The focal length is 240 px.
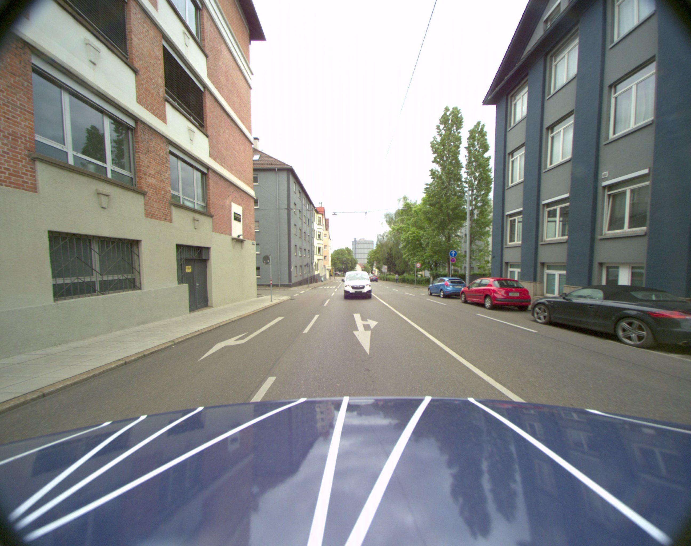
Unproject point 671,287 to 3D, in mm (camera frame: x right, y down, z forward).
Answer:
(10344, 382, 7729)

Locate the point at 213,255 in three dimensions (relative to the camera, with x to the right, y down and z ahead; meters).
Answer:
(-6.45, -0.96, 11.74)

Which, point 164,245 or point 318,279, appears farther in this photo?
point 318,279

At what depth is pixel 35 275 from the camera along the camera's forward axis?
5082mm

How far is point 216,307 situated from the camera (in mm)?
12035

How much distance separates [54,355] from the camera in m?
5.25

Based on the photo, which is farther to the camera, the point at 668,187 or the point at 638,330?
the point at 668,187

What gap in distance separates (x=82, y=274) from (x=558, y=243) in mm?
18247

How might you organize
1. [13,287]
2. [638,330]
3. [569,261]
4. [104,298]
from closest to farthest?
[13,287], [638,330], [104,298], [569,261]

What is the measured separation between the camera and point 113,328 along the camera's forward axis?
6.75 m

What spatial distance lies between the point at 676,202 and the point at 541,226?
5482 millimetres

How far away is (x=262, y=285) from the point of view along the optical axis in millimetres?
28300

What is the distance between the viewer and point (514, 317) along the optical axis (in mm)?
9789

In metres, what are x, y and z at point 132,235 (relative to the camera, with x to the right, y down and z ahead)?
(-6.50, -1.22, 7.34)

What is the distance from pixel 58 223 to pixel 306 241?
3284 centimetres

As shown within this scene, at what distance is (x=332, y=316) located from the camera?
10.0 meters

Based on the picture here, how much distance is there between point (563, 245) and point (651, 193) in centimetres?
378

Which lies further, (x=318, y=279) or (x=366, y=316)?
(x=318, y=279)

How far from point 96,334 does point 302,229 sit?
29889mm

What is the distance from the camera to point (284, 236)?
27991 millimetres

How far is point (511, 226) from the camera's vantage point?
15823 mm

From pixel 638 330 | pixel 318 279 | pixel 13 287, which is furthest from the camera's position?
pixel 318 279

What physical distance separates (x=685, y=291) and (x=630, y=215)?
3.27 meters
